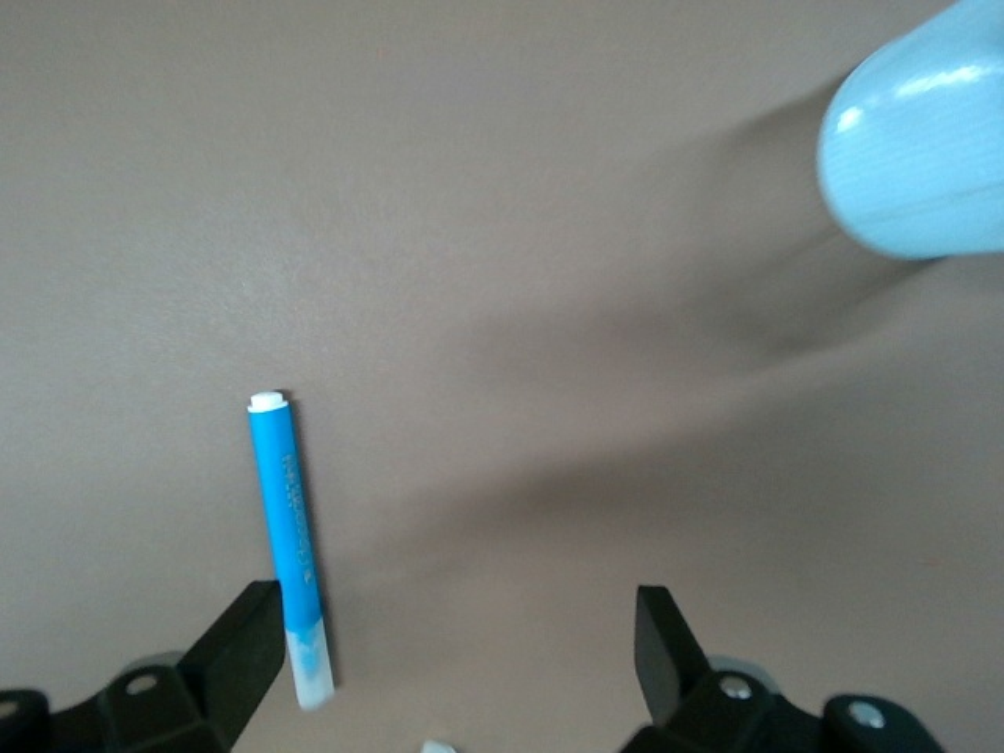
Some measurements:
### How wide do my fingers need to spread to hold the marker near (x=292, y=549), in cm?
about 1.6 cm

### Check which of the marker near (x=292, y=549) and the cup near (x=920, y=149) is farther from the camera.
the marker

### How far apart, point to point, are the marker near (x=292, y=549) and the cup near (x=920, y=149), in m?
about 0.257 m

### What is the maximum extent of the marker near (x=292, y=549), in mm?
about 136 mm

